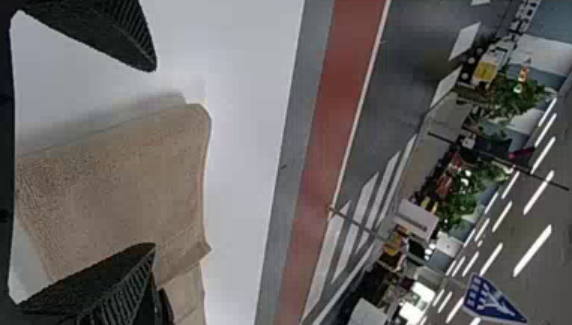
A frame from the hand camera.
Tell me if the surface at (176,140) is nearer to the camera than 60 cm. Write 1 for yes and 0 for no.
1
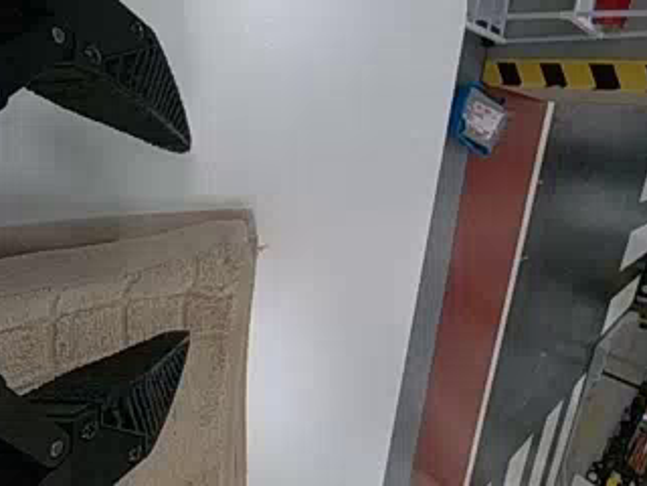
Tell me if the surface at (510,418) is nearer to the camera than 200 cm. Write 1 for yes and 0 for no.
0
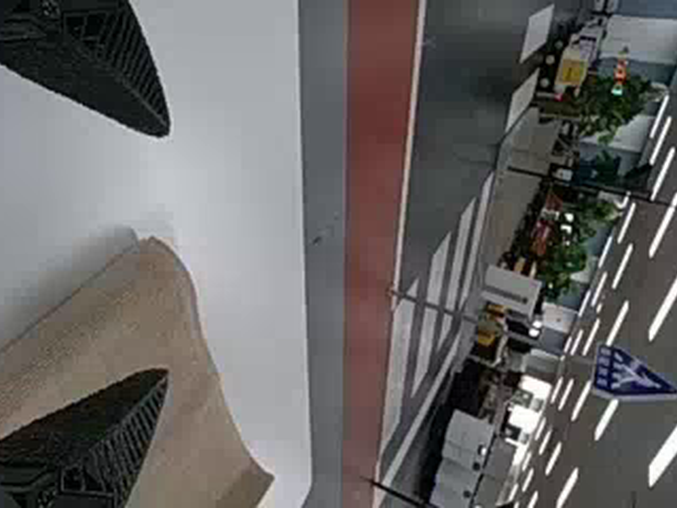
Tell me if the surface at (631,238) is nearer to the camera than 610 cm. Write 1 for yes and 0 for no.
0
